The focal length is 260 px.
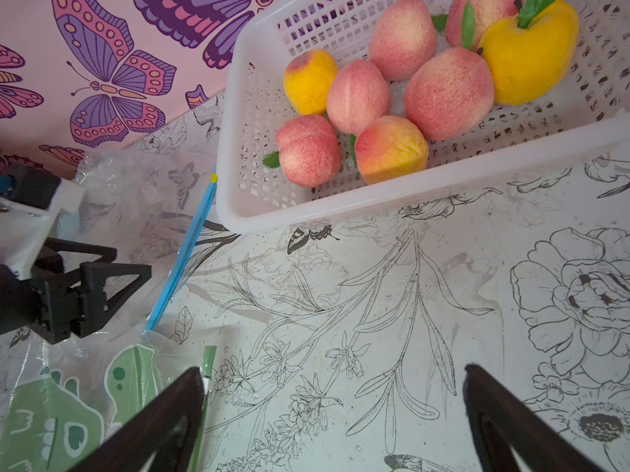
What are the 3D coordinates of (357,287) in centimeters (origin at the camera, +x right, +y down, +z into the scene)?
(4.4, 4.9, 27.0)

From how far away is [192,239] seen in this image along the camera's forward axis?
398 millimetres

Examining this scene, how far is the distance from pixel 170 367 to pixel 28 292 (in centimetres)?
16.0

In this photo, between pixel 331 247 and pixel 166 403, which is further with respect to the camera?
pixel 331 247

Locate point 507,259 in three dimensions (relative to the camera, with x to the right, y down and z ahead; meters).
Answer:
(0.166, 0.019, 0.218)

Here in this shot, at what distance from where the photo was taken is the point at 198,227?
401 mm

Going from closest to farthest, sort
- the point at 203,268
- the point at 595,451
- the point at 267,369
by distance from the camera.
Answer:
the point at 595,451 → the point at 267,369 → the point at 203,268

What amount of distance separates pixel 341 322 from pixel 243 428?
14.4cm

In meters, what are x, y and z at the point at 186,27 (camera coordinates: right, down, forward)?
(-0.204, -0.312, 0.434)

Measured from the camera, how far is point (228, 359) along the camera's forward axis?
1.029 ft

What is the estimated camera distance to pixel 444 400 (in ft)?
0.685

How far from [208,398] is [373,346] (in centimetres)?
19.9

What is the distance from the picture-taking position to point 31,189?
24.7cm

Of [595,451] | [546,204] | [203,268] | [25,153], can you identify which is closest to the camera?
[595,451]

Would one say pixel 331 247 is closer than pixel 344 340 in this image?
No

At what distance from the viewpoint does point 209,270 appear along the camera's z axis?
1.218 feet

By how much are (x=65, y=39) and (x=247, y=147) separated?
16.34 inches

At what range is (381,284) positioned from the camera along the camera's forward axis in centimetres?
26.0

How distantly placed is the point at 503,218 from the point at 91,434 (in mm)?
554

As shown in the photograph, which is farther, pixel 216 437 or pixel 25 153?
pixel 25 153

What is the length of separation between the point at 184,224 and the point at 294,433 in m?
0.313

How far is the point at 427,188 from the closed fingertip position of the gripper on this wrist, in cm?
12.2

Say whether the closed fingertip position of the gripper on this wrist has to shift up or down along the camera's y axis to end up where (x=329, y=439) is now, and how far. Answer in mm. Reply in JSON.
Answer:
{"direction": "down", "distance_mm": 121}

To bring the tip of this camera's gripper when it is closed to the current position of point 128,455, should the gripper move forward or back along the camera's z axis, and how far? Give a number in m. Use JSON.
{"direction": "back", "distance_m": 0.029}

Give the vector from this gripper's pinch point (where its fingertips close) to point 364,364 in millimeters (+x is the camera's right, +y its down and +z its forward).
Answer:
(39, 61, 149)

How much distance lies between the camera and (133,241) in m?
0.468

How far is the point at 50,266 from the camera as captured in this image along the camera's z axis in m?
0.275
